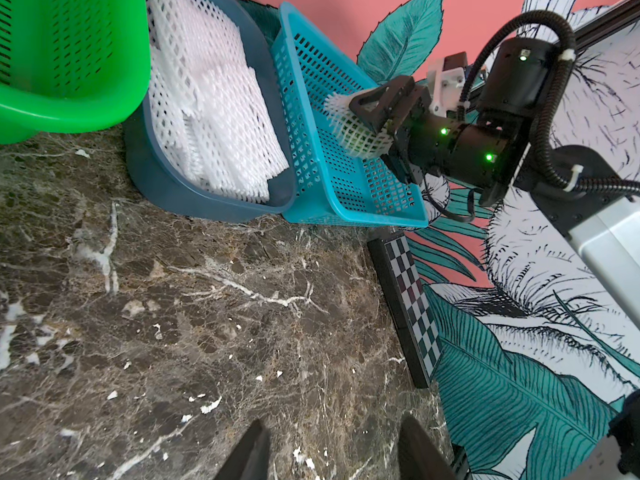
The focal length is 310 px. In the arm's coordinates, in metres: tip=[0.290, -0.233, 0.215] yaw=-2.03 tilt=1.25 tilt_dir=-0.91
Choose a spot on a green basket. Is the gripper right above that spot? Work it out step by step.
Green basket: pixel (16, 64)
Where the gripper would land: (85, 450)
Offset right in the image: about -0.129 m
Offset up in the image: about 0.217 m
Image right, in the arm's axes = (cos(yaw), sin(yaw)) = (cos(-2.03), sin(-2.03)) = (-0.443, -0.896)
Image up, in the arm's axes = (-sin(yaw), cos(yaw)) = (0.896, -0.443)
Move = offset right * image right + offset up * image up = -0.129 * (-0.443, -0.896) + 0.217 * (0.896, -0.443) = (0.252, 0.019) m
Goal = tip + move = (0.290, -0.233) + (0.252, 0.019) = (0.542, -0.214) m
Distance to move = sqrt(0.252^2 + 0.019^2) = 0.253 m
Lined up (within 0.02 m)? 0.253 >= 0.02, so no
